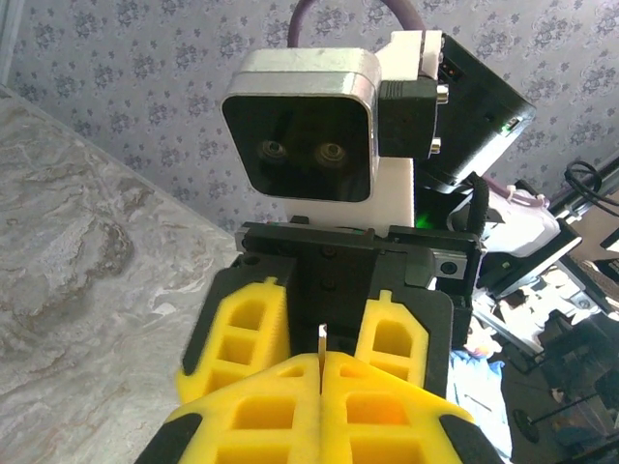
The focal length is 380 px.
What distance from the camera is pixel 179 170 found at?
794 mm

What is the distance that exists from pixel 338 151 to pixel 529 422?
3243 mm

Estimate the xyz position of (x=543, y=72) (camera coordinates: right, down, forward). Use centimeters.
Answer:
(37.6, -26.4, 61.7)

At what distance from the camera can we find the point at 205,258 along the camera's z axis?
2.264 ft

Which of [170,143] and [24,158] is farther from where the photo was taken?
[170,143]

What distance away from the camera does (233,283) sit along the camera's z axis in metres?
0.13

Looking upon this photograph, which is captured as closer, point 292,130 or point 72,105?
point 292,130

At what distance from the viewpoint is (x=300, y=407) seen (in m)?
0.07

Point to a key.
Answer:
(321,338)

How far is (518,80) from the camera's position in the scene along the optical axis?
2.061ft

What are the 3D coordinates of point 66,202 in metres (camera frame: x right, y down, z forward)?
(-0.387, -0.047, 0.587)

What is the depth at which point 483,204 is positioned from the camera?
0.22 m

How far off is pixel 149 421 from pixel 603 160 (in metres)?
0.83

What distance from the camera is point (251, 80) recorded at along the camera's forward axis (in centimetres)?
10.5

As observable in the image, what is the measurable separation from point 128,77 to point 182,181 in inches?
8.59

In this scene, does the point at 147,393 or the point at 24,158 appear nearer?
the point at 147,393

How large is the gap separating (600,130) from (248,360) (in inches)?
30.52

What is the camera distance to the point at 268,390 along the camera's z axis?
0.07m
